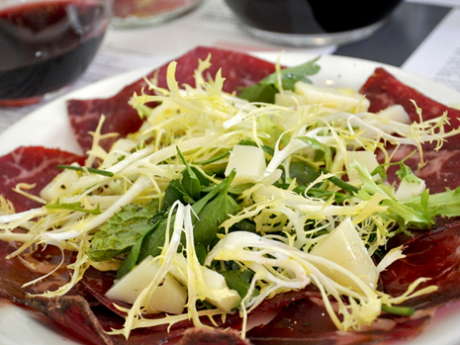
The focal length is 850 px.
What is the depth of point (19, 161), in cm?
41.1
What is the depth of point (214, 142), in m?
0.380
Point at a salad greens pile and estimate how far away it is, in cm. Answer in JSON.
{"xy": [243, 203], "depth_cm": 36.2}
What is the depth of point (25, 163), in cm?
41.2
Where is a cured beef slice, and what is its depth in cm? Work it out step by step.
Pixel: (186, 68)
Edges: (71, 126), (271, 62)
Apparent size = √((271 - 71)² + (126 - 62)²) = 210 px
True size ≈ 11.1 cm
Depth = focal length × true size / apparent size = 850 × 11.1 / 210 = 44.9 cm
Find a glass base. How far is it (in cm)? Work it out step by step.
Pixel: (316, 37)
Edges: (247, 32), (386, 22)
Apparent size = √((386 - 247)² + (32 - 22)²) = 139 px
True size ≈ 8.8 cm
Depth = focal length × true size / apparent size = 850 × 8.8 / 139 = 53.8 cm
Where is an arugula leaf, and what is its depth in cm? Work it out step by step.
Pixel: (273, 85)
Edges: (241, 98), (319, 65)
Apparent size = √((319 - 241)² + (98 - 65)²) = 85 px
True size ≈ 4.2 cm
Depth = focal length × true size / apparent size = 850 × 4.2 / 85 = 42.0 cm
